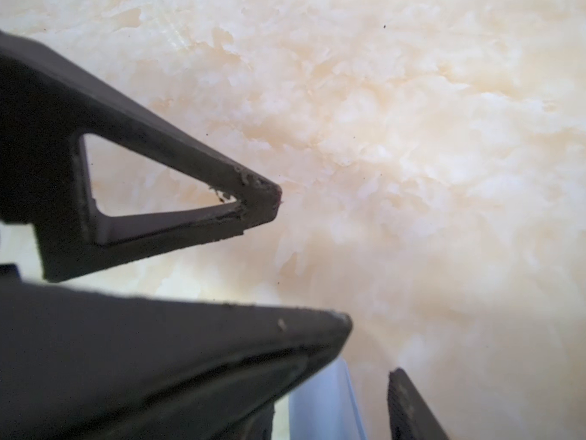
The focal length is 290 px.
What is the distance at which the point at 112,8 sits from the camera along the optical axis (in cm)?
30.8

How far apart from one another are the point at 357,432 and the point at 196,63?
0.258 meters

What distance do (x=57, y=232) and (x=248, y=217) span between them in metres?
0.056

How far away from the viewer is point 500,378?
11.2cm

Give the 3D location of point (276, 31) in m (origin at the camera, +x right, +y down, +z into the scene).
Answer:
(-0.012, -0.140, 0.232)

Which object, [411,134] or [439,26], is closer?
[411,134]

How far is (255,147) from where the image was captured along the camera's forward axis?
195mm

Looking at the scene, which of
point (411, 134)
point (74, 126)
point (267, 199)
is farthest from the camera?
point (411, 134)

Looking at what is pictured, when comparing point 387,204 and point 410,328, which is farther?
point 387,204

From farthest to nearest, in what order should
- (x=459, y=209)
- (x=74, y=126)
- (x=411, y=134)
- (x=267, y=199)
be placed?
(x=411, y=134) > (x=459, y=209) > (x=267, y=199) > (x=74, y=126)

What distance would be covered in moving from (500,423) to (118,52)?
36.4 cm

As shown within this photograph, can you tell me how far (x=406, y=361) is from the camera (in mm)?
125

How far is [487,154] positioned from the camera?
14.7 cm

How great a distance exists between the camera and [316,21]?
22.3 centimetres

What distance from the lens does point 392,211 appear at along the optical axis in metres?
0.152

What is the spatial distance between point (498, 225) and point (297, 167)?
0.114 m

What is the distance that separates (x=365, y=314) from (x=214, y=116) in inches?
6.46

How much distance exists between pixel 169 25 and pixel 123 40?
0.046 m

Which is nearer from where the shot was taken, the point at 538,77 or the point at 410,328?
the point at 410,328

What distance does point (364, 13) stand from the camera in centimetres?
21.2

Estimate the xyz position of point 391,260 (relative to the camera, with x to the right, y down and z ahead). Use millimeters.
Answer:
(51, 19, 143)

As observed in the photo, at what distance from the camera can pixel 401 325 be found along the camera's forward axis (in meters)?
0.131

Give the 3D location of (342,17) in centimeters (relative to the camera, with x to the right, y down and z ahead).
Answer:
(3.9, -14.4, 21.7)
